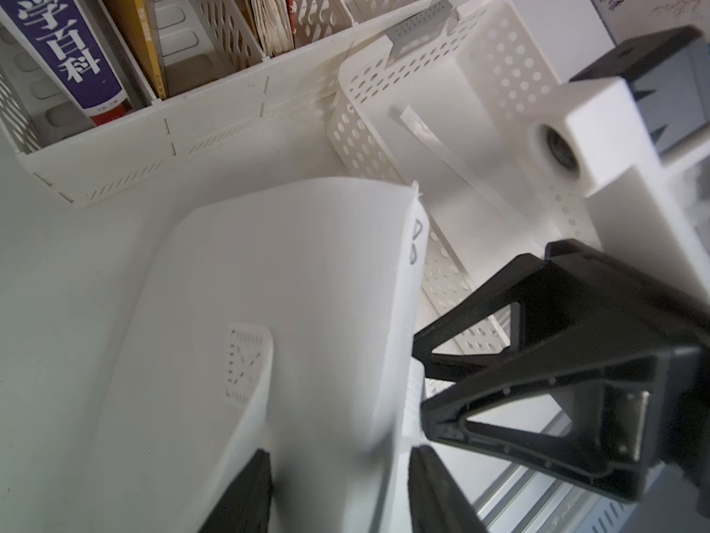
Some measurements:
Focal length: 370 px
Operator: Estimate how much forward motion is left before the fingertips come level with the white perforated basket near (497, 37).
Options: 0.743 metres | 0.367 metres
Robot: 0.367 metres
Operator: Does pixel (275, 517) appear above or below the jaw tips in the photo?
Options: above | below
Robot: below
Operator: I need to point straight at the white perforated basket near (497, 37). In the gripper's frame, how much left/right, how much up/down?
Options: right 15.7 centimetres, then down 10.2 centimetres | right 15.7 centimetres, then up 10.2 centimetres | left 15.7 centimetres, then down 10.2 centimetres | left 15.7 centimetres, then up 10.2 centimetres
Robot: right 15.7 centimetres, then up 10.2 centimetres
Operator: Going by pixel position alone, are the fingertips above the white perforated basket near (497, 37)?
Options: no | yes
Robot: no
